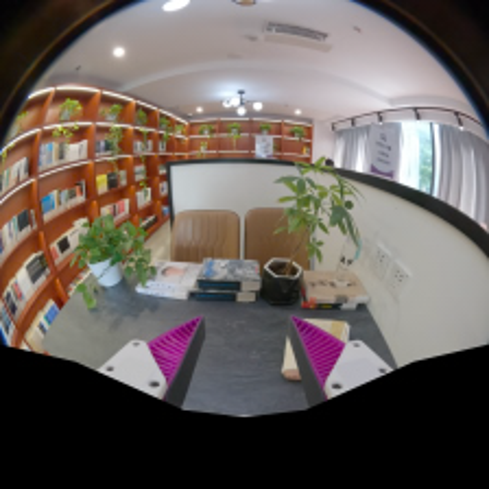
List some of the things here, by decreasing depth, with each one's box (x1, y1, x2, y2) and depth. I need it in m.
1. potted plant: [199, 124, 214, 138]; 4.206 m
2. potted plant: [227, 122, 240, 148]; 4.199 m
3. potted plant: [260, 122, 271, 135]; 4.135 m
4. potted plant: [290, 127, 306, 140]; 4.074 m
5. white curtain: [334, 127, 369, 172]; 3.209 m
6. potted plant: [135, 109, 148, 127]; 2.098 m
7. potted plant: [100, 105, 122, 122]; 1.480 m
8. brown wooden chair: [244, 207, 310, 271]; 1.148 m
9. brown wooden chair: [170, 210, 240, 262]; 1.114 m
10. white plant pot: [87, 260, 122, 286]; 0.612 m
11. potted plant: [70, 214, 155, 308]; 0.569 m
12. beige book: [282, 319, 349, 380]; 0.443 m

